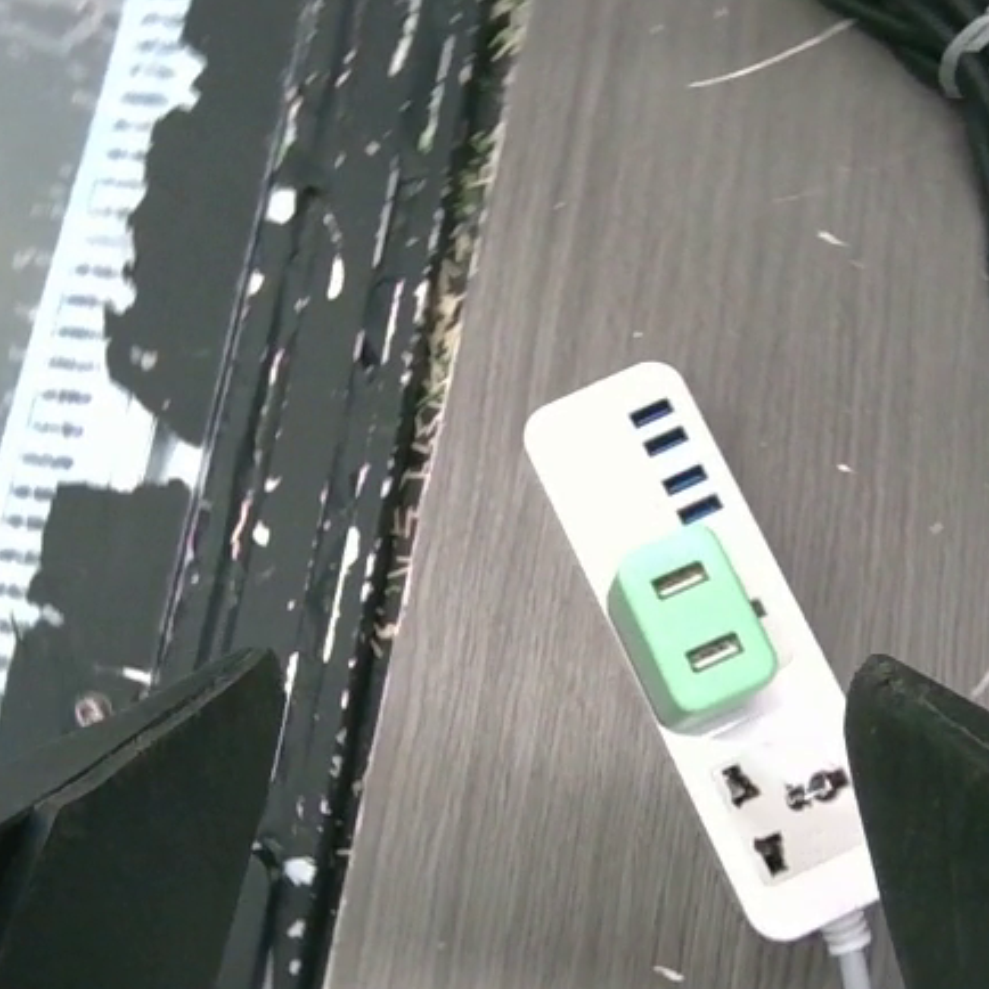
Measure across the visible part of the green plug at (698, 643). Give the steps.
Real size ≈ 4.1 cm
Opposite edges: (653, 542), (729, 710)
Apparent size = sqrt((729 - 653)^2 + (710 - 542)^2) = 184 px
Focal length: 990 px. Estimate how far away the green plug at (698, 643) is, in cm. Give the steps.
Depth = focal length * real size / apparent size = 990 * 4.1 / 184 = 22.1 cm
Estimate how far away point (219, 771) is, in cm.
12.7
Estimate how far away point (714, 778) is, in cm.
25.8
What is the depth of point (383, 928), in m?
0.28
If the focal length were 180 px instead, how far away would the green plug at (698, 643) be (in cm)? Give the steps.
Depth = focal length * real size / apparent size = 180 * 4.1 / 184 = 4.0 cm
